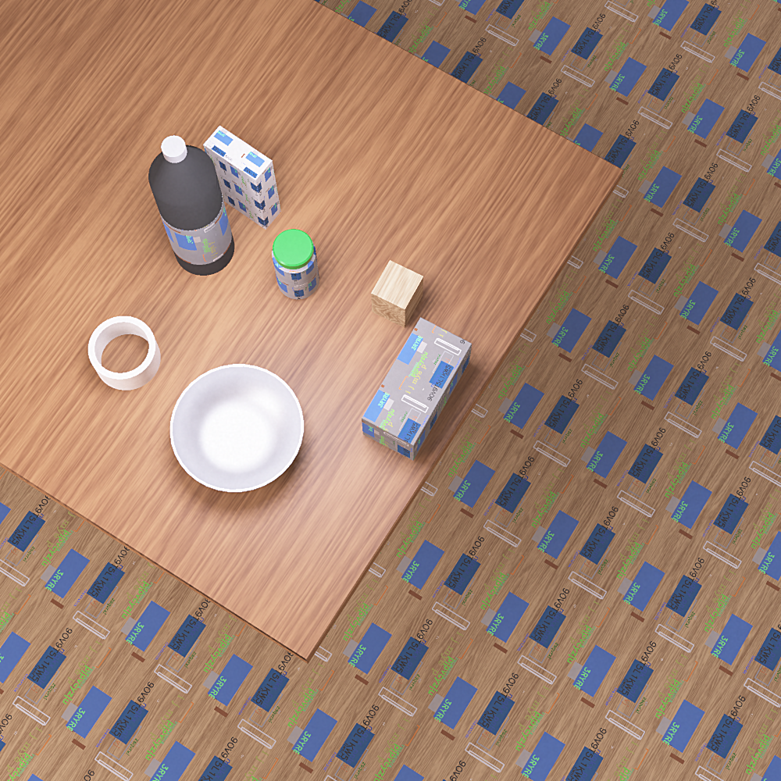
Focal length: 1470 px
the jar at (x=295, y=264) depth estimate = 7 feet.
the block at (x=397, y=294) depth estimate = 7 feet.
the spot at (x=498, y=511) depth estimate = 9 feet.
